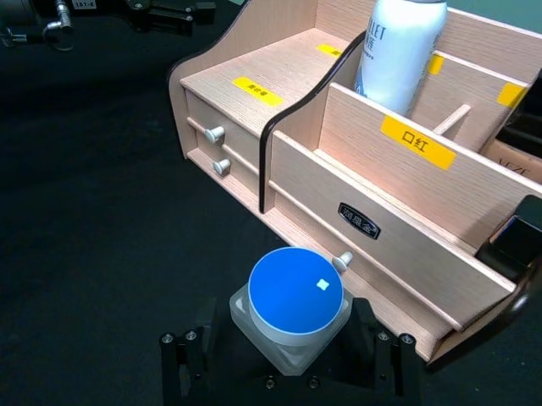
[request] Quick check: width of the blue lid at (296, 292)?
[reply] approx. 52 mm
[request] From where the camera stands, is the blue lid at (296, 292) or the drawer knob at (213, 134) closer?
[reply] the blue lid
